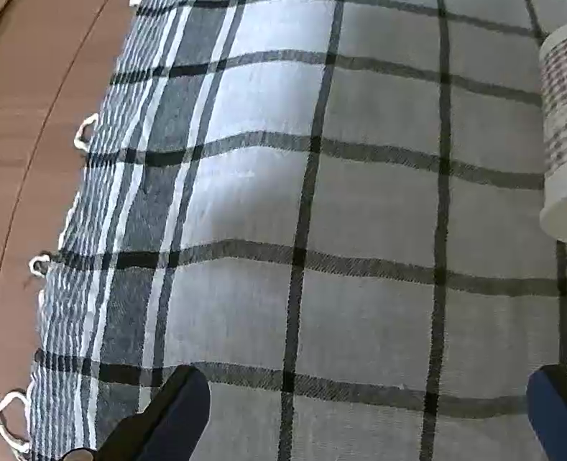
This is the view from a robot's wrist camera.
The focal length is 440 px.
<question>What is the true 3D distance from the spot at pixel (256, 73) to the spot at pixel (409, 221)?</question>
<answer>Approx. 4.5 inches.</answer>
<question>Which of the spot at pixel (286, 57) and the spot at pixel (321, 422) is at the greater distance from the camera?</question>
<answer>The spot at pixel (286, 57).</answer>
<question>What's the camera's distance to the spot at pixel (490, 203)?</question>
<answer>Approx. 7.4 inches.</answer>
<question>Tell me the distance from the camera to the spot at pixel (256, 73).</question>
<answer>Approx. 8.9 inches.</answer>
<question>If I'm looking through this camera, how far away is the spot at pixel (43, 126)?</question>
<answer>Approx. 9.8 inches.</answer>
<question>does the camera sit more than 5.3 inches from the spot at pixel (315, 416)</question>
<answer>Yes.</answer>
